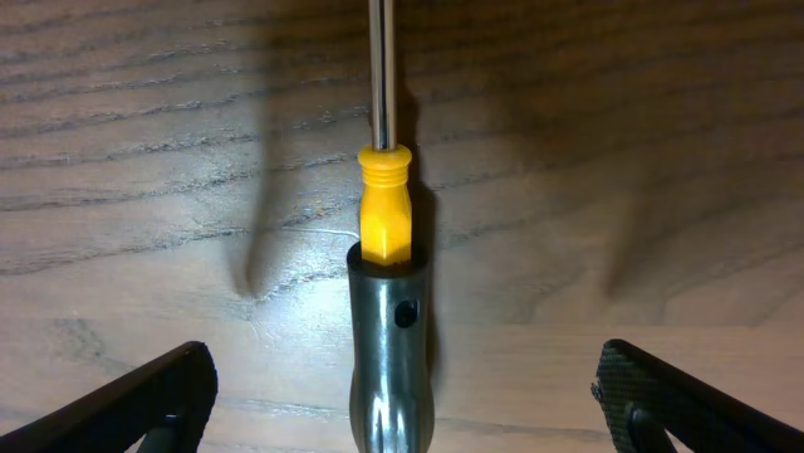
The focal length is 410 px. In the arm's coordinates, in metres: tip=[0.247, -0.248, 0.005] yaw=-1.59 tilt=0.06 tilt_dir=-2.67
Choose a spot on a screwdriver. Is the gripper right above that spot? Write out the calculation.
Screwdriver: at (392, 417)
Going straight down, the gripper lands at: (397, 369)
Offset right in the picture ~ -0.002 m
Offset up in the picture ~ -0.015 m
Picture right, in the arm's axes = (cos(yaw), sin(yaw)) = (cos(-1.59), sin(-1.59)) = (-0.019, -1.000)
Picture up, in the arm's axes = (-sin(yaw), cos(yaw)) = (1.000, -0.019)
Move = offset right * picture right + offset up * picture up = -0.002 * (-0.019, -1.000) + (-0.015) * (1.000, -0.019) = (-0.015, 0.002) m
Target = tip + move = (0.247, -0.248) + (-0.015, 0.002) = (0.232, -0.246) m
Length of the move = sqrt((-0.015)**2 + 0.002**2) = 0.015 m
Lined up (within 0.02 m)? 0.015 < 0.02, so yes
